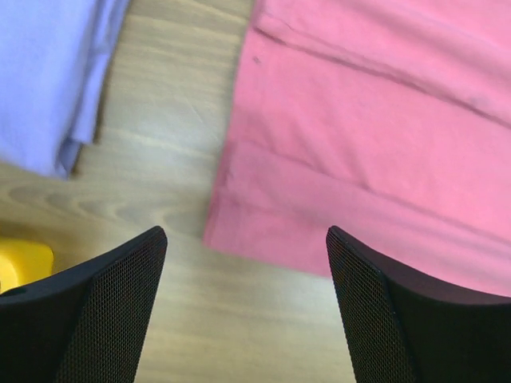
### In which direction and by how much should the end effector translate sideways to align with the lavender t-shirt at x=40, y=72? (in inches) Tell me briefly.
About 5.2 in left, I think.

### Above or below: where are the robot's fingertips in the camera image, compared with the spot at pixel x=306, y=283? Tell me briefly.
The robot's fingertips appear above the spot at pixel x=306, y=283 in the camera image.

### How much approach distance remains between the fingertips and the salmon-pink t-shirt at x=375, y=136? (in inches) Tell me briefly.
4.3 in from the fingertips.

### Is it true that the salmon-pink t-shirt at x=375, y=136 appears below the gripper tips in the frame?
No.

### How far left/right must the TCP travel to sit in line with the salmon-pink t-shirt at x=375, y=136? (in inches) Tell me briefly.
Roughly 3.9 in right for the salmon-pink t-shirt at x=375, y=136.

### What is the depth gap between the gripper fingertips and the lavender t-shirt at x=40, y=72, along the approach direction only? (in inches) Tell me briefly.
The lavender t-shirt at x=40, y=72 is 4.1 in ahead.

